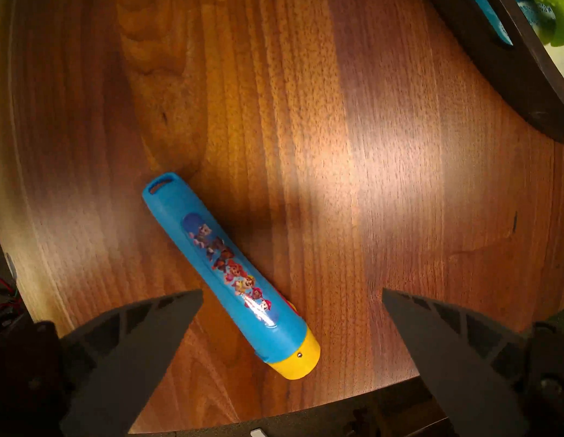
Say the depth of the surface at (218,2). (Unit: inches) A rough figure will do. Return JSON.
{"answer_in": 5}
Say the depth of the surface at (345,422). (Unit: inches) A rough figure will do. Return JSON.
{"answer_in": 50}
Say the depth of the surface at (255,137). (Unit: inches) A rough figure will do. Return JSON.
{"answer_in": 6}
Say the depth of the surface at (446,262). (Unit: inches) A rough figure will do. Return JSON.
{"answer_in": 8}
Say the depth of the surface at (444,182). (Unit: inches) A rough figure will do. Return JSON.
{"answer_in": 7}
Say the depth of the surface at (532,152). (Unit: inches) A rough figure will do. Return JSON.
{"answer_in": 7}
